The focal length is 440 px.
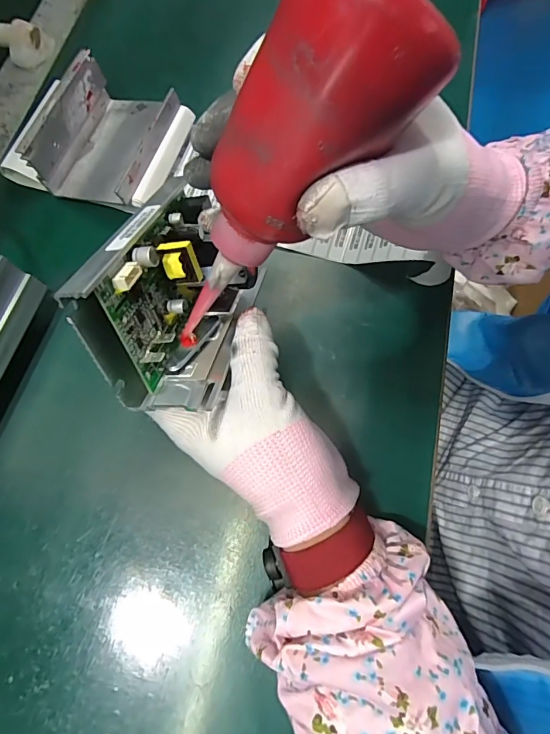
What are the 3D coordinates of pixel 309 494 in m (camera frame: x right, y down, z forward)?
(0.017, 0.062, 0.220)

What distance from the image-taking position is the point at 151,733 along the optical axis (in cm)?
25.9

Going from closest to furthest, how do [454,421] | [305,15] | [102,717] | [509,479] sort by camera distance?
[305,15] < [102,717] < [509,479] < [454,421]

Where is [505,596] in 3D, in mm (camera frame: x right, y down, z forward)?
(155, 153, 310)

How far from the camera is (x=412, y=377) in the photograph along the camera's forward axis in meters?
0.313

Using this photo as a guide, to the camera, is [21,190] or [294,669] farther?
[21,190]

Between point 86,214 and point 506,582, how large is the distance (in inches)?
16.45

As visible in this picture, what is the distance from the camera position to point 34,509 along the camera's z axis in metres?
0.295

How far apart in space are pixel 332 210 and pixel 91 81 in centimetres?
31.9

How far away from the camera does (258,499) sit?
0.739 ft

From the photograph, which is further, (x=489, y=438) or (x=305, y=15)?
(x=489, y=438)

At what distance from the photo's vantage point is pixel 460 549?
1.204ft

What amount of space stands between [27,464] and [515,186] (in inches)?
13.40

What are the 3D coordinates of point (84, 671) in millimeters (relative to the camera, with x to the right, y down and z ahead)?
(-112, 177, 268)

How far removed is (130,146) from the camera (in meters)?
0.365

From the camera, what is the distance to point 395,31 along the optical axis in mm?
127

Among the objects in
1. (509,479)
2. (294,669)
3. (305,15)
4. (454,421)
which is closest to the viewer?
(305,15)

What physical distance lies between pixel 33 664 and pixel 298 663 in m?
0.172

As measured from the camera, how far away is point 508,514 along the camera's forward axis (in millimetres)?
309

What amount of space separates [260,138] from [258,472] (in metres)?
0.149

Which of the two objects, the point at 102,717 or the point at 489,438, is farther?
the point at 489,438

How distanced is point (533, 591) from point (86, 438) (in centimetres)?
30.3

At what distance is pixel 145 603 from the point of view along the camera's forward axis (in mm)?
277
